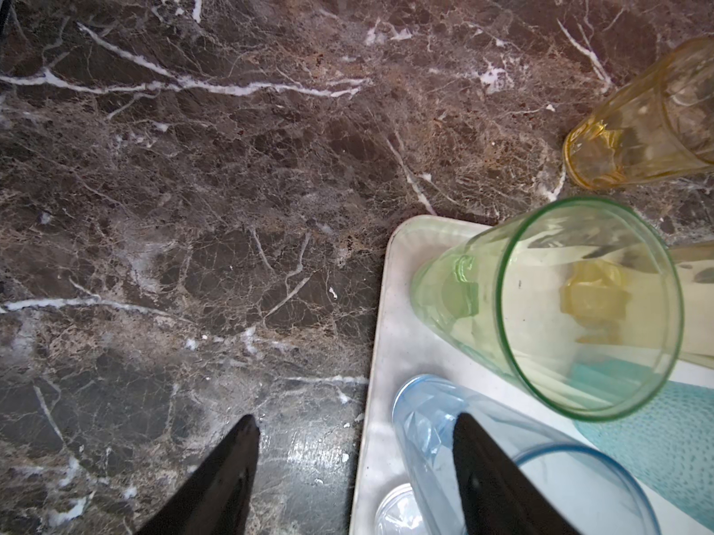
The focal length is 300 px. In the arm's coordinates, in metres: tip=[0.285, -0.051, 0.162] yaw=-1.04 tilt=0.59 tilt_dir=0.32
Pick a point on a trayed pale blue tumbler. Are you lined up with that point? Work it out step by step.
Trayed pale blue tumbler: at (536, 445)
Going straight down, the gripper lands at: (325, 348)
Offset right in the image ≈ 0.074 m
Offset up in the image ≈ -0.014 m
Image right, in the arm's axes = (cos(yaw), sin(yaw)) = (cos(-1.04), sin(-1.04)) = (0.506, -0.862)
Image up, in the arm's axes = (-sin(yaw), cos(yaw)) = (0.862, 0.506)
Move = offset right × image right + offset up × image up = 0.074 × (0.506, -0.862) + (-0.014) × (0.862, 0.506) = (0.025, -0.071) m
Target = tip + move = (0.285, -0.051) + (0.025, -0.071) = (0.310, -0.122) m
Distance to move = √(0.025² + (-0.071)²) = 0.075 m
Lined up (within 0.02 m)? 0.075 ≥ 0.02, so no
